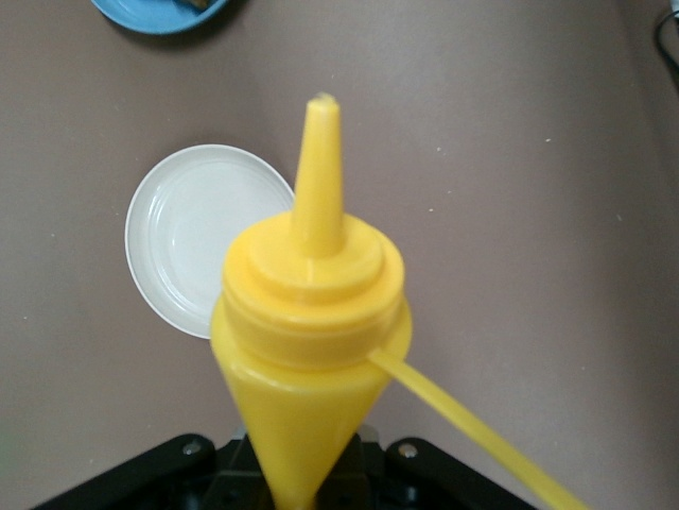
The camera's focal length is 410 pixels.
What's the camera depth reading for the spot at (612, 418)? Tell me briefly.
Approximately 41.1 centimetres.
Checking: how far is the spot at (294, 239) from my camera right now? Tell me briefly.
Roughly 9.3 centimetres from the viewpoint.
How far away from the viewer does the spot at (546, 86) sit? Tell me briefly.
The camera is 36.8 centimetres from the spot at (546, 86).
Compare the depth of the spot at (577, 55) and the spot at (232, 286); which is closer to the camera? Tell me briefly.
The spot at (232, 286) is nearer the lens.
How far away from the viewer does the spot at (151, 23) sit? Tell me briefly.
Close to 39.0 centimetres.
